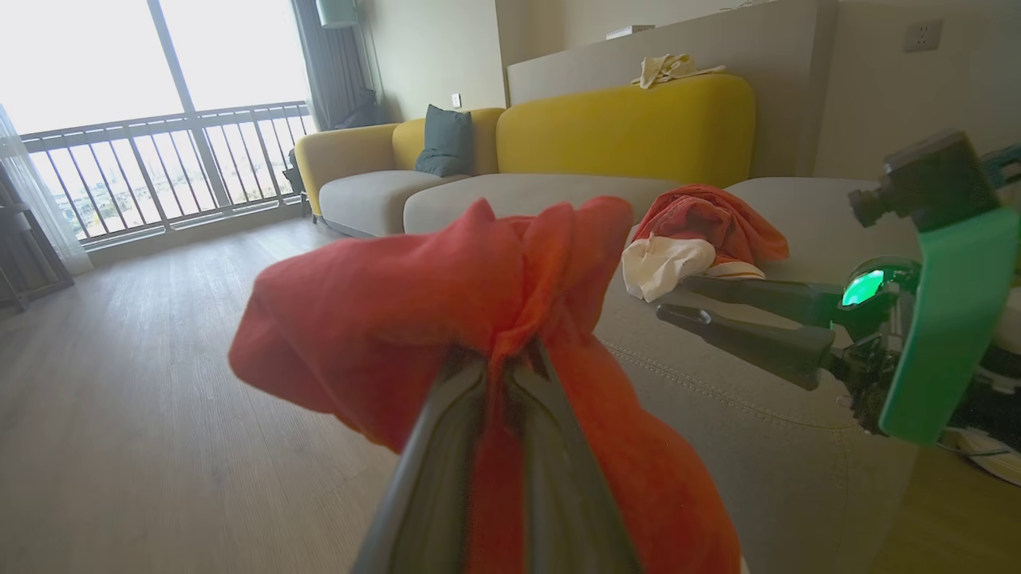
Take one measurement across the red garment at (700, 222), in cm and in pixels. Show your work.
Physical span ≈ 19.1 cm
Endpoints: (651, 207), (787, 249)
Span in pixels = √((787 - 651)² + (249 - 207)²) = 142 px
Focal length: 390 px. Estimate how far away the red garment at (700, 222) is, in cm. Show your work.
Distance = focal length · physical span / span in pixels = 390 · 19.1 / 142 = 52.5 cm
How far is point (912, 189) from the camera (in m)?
0.139
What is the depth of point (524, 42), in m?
2.142
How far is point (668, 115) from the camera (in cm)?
124.3
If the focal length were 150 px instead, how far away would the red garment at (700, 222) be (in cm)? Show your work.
Distance = focal length · physical span / span in pixels = 150 · 19.1 / 142 = 20.2 cm
